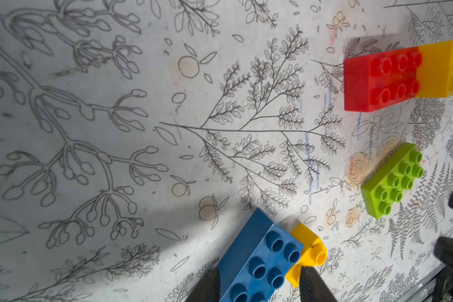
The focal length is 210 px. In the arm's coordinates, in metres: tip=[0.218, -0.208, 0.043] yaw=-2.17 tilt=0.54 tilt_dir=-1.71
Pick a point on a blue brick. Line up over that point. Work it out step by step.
Blue brick: at (258, 287)
Where the gripper would land: (236, 245)
Offset right in the image ≈ 0.009 m
Offset up in the image ≈ -0.023 m
Image right, in the arm's axes = (cos(yaw), sin(yaw)) = (cos(-2.17), sin(-2.17)) = (-0.564, -0.826)
Image up, in the arm's axes = (-sin(yaw), cos(yaw)) = (0.826, -0.564)
Move = offset right × image right + offset up × image up = 0.009 × (-0.564, -0.826) + (-0.023) × (0.826, -0.564) = (-0.024, 0.006) m
Goal = tip + move = (0.218, -0.208) + (-0.024, 0.006) = (0.194, -0.202) m
Distance to move = √((-0.024)² + 0.006²) = 0.025 m
Lined up to begin with (within 0.02 m)? 0.025 ≥ 0.02, so no
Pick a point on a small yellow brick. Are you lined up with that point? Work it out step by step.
Small yellow brick: at (308, 253)
Where the gripper would land: (236, 245)
Offset right in the image ≈ 0.045 m
Offset up in the image ≈ -0.014 m
Image right, in the arm's axes = (cos(yaw), sin(yaw)) = (cos(-2.17), sin(-2.17)) = (-0.564, -0.826)
Image up, in the arm's axes = (-sin(yaw), cos(yaw)) = (0.826, -0.564)
Move = offset right × image right + offset up × image up = 0.045 × (-0.564, -0.826) + (-0.014) × (0.826, -0.564) = (-0.037, -0.029) m
Goal = tip + move = (0.218, -0.208) + (-0.037, -0.029) = (0.181, -0.237) m
Distance to move = √((-0.037)² + (-0.029)²) = 0.047 m
Lined up (within 0.02 m)? 0.047 ≥ 0.02, so no
